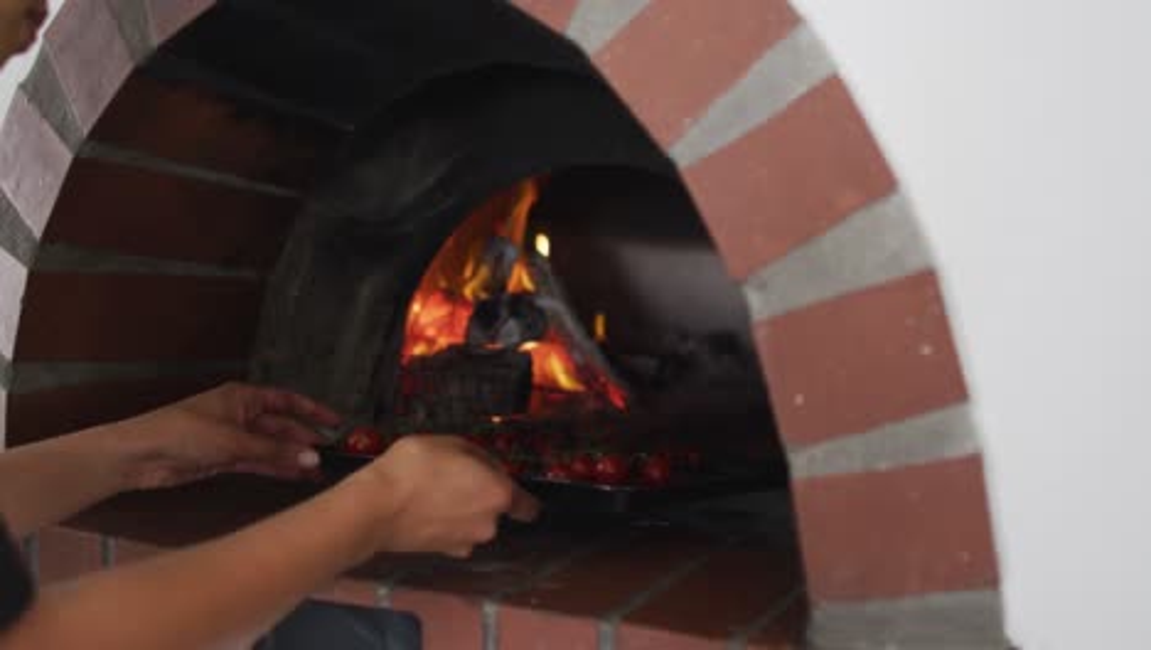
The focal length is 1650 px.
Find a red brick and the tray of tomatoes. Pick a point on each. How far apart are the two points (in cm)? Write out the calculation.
Red brick: at (168, 217), depth ≈ 141.5 cm
Tray of tomatoes: at (579, 471), depth ≈ 131.5 cm
Gap in the image plane ≈ 41.0 cm
Depth gap = 141.5 - 131.5 = 10.0 cm
Straight-line distance = √(gap in the image plane² + depth gap²) = √(41.0² + 10.0²) = 42.2 cm
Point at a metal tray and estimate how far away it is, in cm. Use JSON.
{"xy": [606, 496], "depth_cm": 125.5}
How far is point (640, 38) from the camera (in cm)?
108.6
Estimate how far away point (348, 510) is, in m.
1.031
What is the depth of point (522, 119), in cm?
151.6
